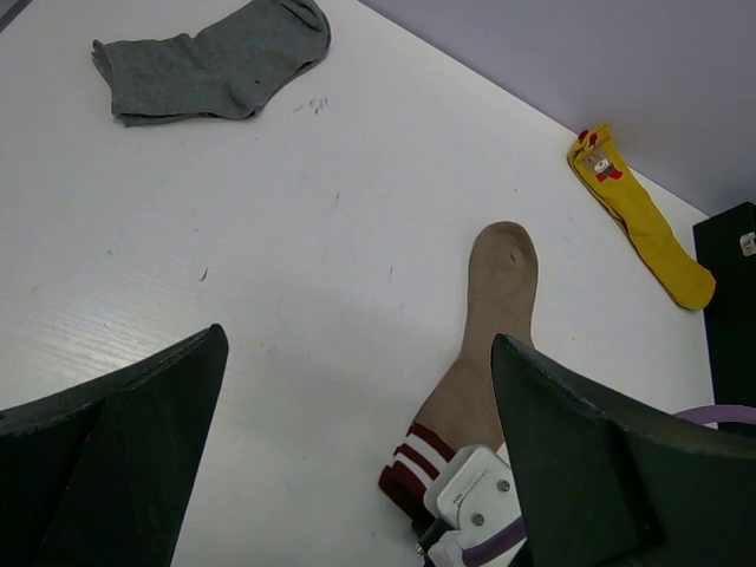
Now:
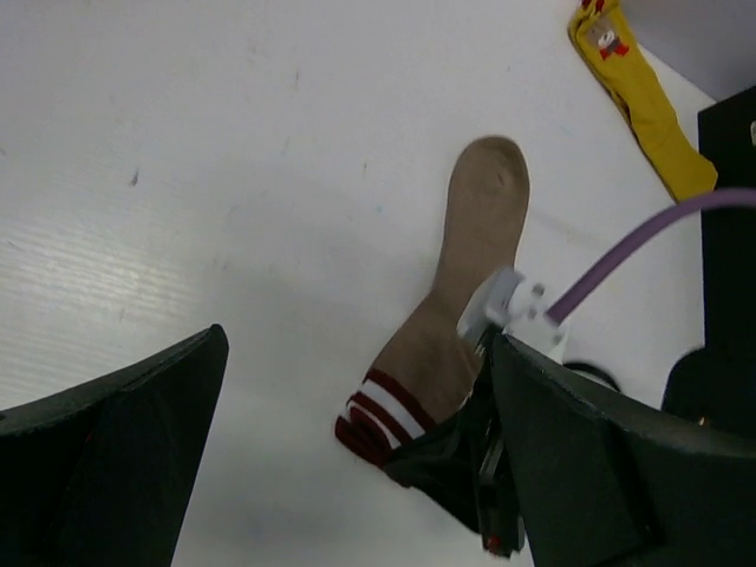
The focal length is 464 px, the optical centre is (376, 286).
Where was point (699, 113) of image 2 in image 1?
[694, 227]
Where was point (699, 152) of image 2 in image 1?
[697, 262]
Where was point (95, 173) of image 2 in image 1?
[174, 270]
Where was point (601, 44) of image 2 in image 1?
[597, 169]
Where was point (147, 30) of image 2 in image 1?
[224, 162]
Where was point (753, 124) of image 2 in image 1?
[742, 238]
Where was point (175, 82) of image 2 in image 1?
[242, 201]
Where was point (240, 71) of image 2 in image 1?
[293, 193]
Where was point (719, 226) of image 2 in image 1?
[723, 328]
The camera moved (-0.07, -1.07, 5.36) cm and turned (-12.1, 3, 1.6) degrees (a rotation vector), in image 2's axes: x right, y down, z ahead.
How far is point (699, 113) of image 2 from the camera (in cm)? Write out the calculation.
In image 1: (694, 227)
Lens distortion: small
With the camera's turn undone = (694, 227) rotated by (12.1, -3, -1.6) degrees = (672, 118)
Parallax in x = 672 - 699 = -27 px
Pixels from centre = 672 - 376 = 296 px
Depth = (focal length · move right - pixels from centre · move ahead) / parallax = (464 · (-0.07) - 296 · 5.36) / (-27) = (-32.48 - 1586.56) / (-27) = -1619.04 / (-27) = 60.0 cm
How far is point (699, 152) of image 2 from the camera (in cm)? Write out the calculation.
In image 1: (697, 262)
Lens distortion: small
With the camera's turn undone = (697, 262) rotated by (12.1, -3, -1.6) degrees = (671, 155)
Parallax in x = 671 - 699 = -28 px
Pixels from centre = 671 - 376 = 295 px
Depth = (focal length · move right - pixels from centre · move ahead) / parallax = (464 · (-0.07) - 295 · 5.36) / (-28) = (-32.48 - 1581.2) / (-28) = -1613.68 / (-28) = 57.6 cm
